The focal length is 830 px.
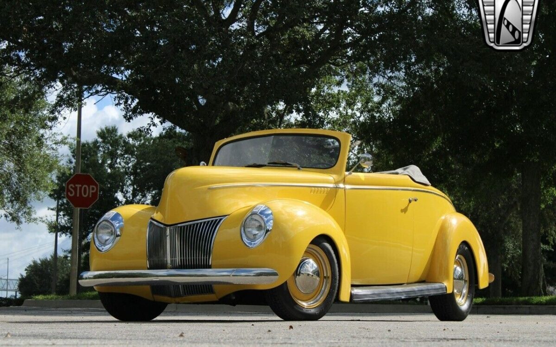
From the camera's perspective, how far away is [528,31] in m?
20.7

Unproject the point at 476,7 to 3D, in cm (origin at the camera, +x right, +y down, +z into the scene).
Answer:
(505, -425, 2108)

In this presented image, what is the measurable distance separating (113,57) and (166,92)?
2.28 m

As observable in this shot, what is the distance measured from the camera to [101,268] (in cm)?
829

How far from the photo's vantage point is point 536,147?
902 inches

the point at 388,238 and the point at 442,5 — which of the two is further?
the point at 442,5

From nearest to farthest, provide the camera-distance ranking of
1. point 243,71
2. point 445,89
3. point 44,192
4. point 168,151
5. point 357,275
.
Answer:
point 357,275, point 243,71, point 445,89, point 44,192, point 168,151

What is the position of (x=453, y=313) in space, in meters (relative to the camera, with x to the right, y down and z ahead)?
(2.09, 1.67, 9.81)

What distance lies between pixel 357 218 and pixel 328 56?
44.0 feet

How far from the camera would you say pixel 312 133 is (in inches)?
371

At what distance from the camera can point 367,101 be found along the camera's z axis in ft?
92.2

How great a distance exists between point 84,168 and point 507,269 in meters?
29.2

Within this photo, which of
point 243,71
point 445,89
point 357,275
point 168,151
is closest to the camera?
point 357,275

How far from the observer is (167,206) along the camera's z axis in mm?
8000

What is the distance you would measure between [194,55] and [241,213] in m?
11.2

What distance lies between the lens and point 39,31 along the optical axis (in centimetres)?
1997

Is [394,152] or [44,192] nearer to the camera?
[394,152]

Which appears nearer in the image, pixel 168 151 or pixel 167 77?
pixel 167 77

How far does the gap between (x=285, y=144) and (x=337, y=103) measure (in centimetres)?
1966

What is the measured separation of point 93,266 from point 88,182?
1404 cm

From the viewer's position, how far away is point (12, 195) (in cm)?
3338

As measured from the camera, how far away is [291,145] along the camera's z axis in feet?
30.6

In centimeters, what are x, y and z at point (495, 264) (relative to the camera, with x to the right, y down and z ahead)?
(991, 414, 3759)
